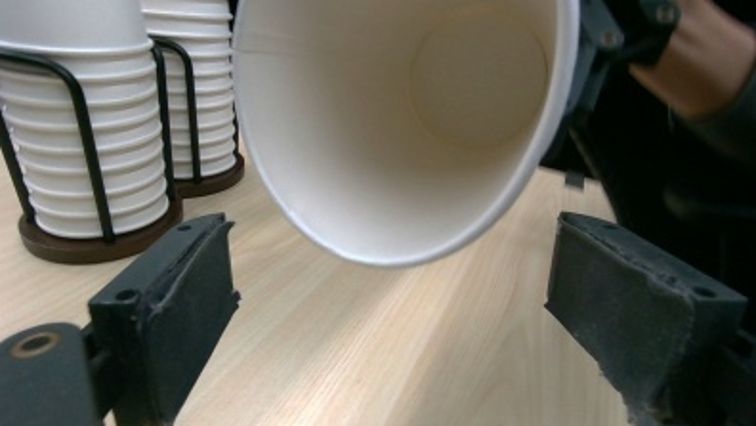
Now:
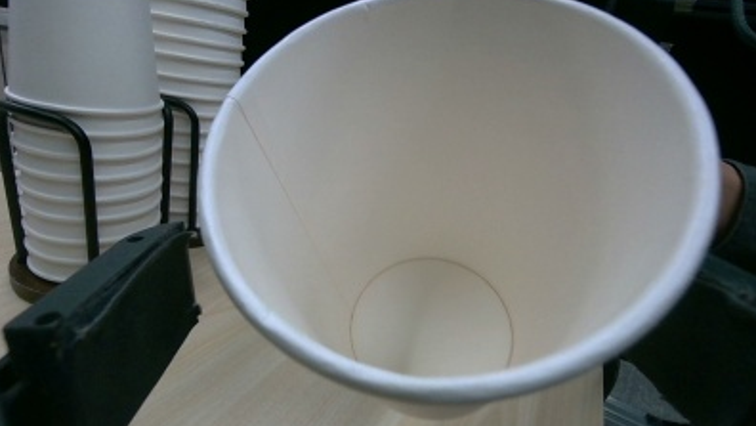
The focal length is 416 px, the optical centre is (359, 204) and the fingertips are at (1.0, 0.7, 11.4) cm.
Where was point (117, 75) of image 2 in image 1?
[99, 10]
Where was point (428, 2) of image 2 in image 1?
out of view
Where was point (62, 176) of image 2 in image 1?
[57, 126]
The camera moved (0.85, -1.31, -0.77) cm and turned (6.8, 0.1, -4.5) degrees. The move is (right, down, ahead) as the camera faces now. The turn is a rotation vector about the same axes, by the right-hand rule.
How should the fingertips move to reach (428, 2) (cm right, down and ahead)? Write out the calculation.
In image 1: out of view, so can't triangulate
Depth ~ 8.5 cm
Right of the camera = (x - centre x) * depth / focal length = (428 - 359) * 8.5 / 416 = 1.4 cm
Down from the camera = (y - centre y) * depth / focal length = (2 - 204) * 8.5 / 416 = -4.1 cm
From the fingertips = (right, down, depth) - fingertips = (1.4, -4.1, 8.5) - (1.0, 0.7, 11.4) = (0.4, -4.8, -2.9) cm
Would the fingertips close on that exact spot? no
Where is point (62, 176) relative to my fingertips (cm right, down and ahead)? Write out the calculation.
In image 1: (57, 126)
Lens distortion: small
Without the rotation = (57, 126) rotated by (-6.8, -0.1, 4.5) degrees = (66, 153)
Shift in y = 153 - 176 = -23 px
Pixels from centre = 153 - 204 = -51 px
Depth = (focal length * move down - pixels from centre * move ahead) / shift = (416 * (-1.31) - (-51) * (-0.77)) / (-23) = (-544.96 - 39.27) / (-23) = -584.23 / (-23) = 25.4 cm
Right of the camera ~ -18.4 cm
Down from the camera ~ -1.7 cm
From the fingertips = (right, down, depth) - fingertips = (-18.4, -1.7, 25.4) - (1.0, 0.7, 11.4) = (-19.4, -2.4, 14.0) cm
Would the fingertips close on that exact spot? no
